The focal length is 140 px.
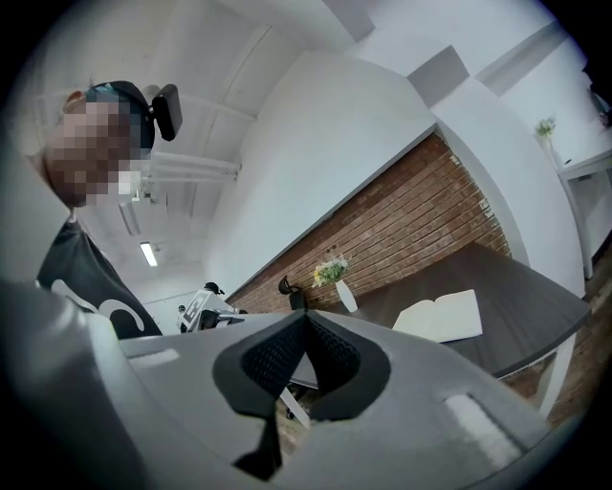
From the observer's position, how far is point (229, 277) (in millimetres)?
2320

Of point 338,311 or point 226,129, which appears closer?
point 338,311

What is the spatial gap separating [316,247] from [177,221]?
9.120 ft

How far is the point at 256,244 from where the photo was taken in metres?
1.59

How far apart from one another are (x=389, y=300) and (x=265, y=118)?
1997 millimetres

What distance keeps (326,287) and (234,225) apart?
1529 millimetres

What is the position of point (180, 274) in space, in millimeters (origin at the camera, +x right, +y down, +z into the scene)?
(-3554, 941, 3233)

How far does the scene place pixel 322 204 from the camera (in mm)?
989

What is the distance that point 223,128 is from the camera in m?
1.37

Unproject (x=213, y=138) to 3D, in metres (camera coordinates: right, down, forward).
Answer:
(-1.183, -1.297, 1.416)

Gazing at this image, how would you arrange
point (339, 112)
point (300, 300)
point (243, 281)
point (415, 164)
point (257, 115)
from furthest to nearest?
1. point (243, 281)
2. point (257, 115)
3. point (300, 300)
4. point (339, 112)
5. point (415, 164)

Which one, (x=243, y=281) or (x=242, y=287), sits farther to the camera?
(x=242, y=287)

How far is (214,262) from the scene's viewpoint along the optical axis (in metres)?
2.86

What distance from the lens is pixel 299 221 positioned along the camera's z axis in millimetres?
1143

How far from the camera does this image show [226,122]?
132.3cm

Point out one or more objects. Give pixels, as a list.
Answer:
- notebook (441, 315)

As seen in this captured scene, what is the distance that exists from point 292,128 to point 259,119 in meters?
0.69

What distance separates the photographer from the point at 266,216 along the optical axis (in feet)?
4.66
